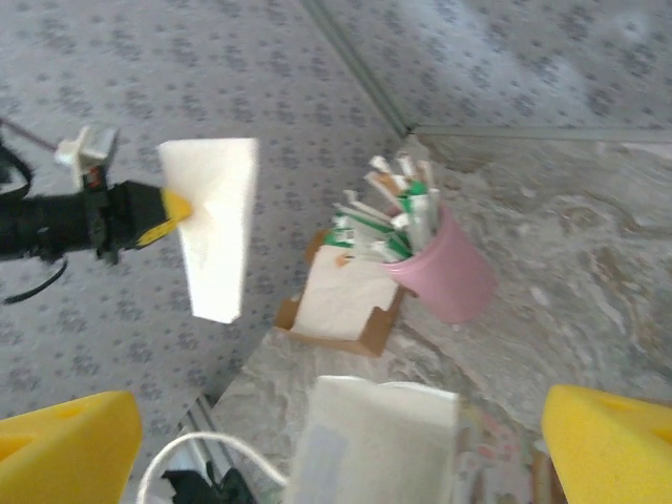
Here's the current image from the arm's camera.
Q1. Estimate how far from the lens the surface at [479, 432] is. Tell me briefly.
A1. From the lens, the surface at [479, 432] is about 234 mm away.

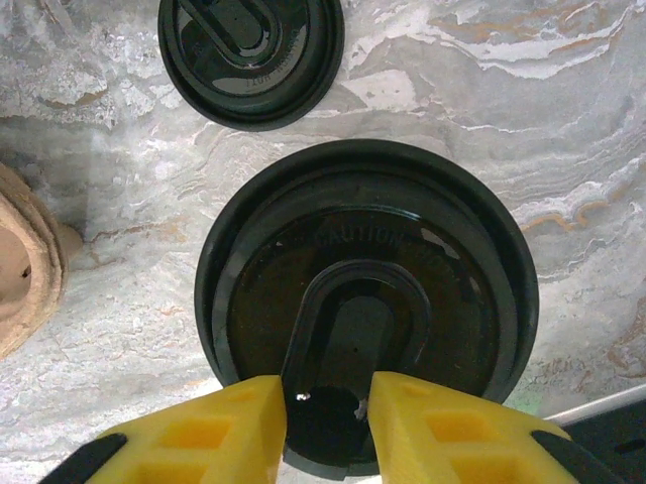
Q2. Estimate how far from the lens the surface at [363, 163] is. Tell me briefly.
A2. From the lens, the surface at [363, 163] is about 99 mm away.

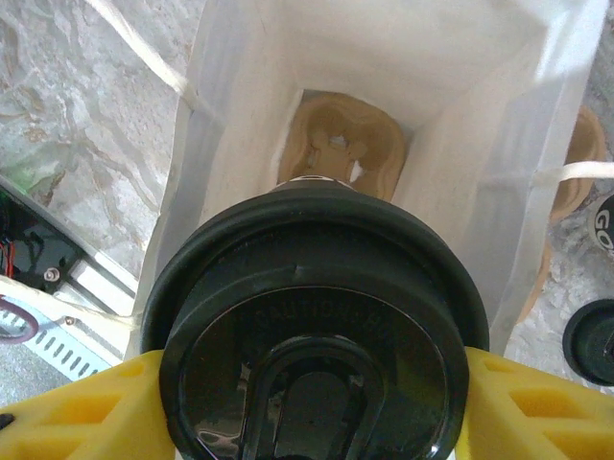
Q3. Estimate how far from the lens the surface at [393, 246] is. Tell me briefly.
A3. From the lens, the surface at [393, 246] is about 86 mm away.

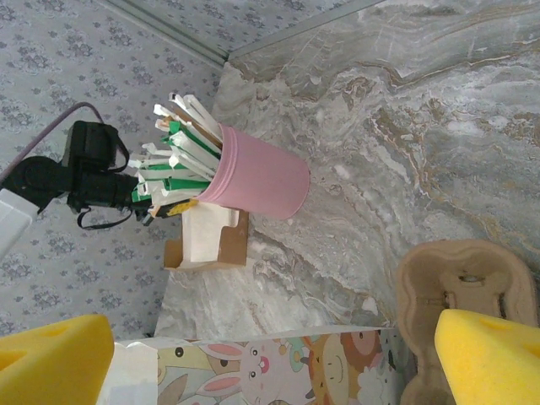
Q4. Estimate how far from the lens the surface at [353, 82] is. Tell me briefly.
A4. From the lens, the surface at [353, 82] is about 476 mm away.

